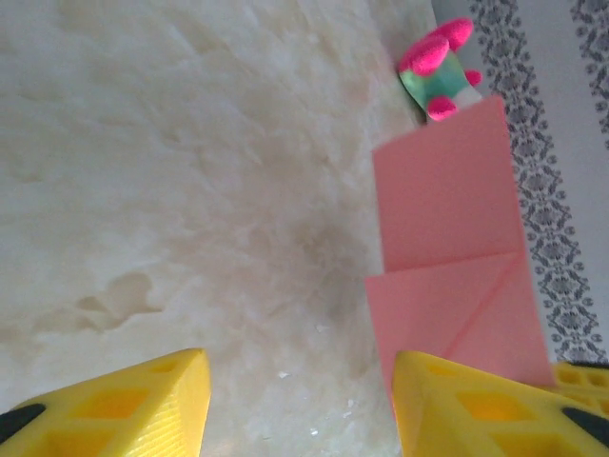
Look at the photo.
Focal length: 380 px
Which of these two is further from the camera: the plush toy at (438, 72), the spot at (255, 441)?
plush toy at (438, 72)
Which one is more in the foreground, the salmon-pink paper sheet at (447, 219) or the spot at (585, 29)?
salmon-pink paper sheet at (447, 219)
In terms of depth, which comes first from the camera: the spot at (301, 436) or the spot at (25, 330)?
spot at (25, 330)
